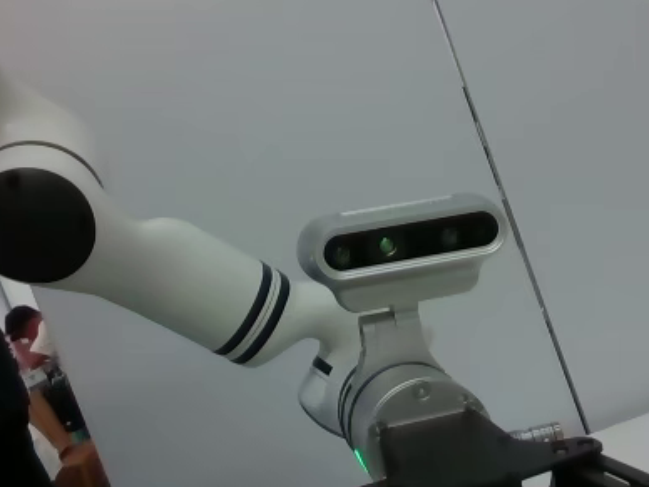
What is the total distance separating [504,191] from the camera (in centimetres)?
83.8

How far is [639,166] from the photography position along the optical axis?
2.727 ft

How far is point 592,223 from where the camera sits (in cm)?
83.7

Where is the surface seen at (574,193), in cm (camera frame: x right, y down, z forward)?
(20.9, -4.2, 83.6)

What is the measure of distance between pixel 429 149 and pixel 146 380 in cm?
30.7

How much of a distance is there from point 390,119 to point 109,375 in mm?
320

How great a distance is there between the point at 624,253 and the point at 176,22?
0.416 metres

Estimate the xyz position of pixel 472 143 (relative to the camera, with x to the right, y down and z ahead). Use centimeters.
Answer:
(12.3, -8.4, 83.6)

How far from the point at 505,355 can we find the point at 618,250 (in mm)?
130

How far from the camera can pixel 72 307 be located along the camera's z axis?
869mm

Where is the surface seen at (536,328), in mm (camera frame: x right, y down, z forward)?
(180, 73, 849)

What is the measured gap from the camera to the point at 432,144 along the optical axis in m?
0.838

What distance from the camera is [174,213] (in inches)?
33.56

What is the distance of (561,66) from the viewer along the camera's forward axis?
32.58 inches

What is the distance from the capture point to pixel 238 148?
2.770ft

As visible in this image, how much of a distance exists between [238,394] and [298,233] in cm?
14.6

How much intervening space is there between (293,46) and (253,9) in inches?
1.70

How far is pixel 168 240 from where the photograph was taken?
512 millimetres
